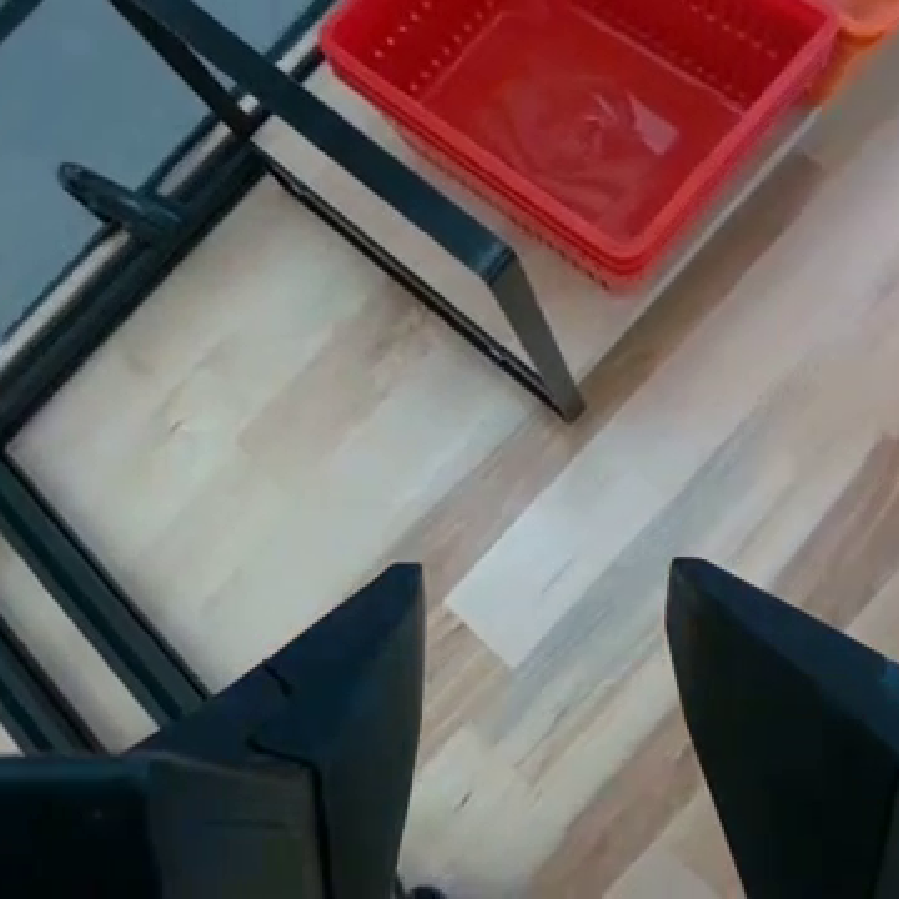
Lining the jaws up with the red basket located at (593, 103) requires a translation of 43 millimeters to the right and 81 millimeters up.
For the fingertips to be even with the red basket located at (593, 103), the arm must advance 290 millimeters.
